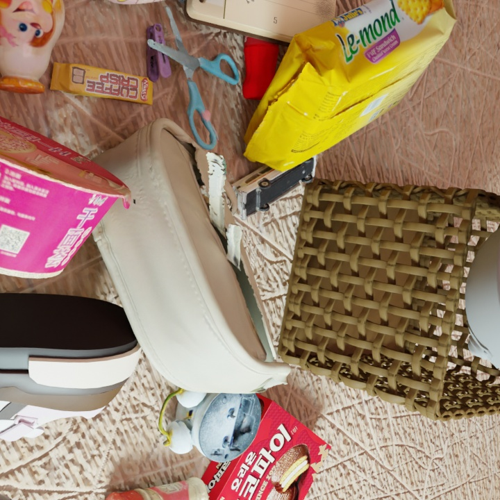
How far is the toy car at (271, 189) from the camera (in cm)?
68.7
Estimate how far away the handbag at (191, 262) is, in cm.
55.0
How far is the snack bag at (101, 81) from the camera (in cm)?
56.1
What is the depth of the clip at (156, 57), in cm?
58.6
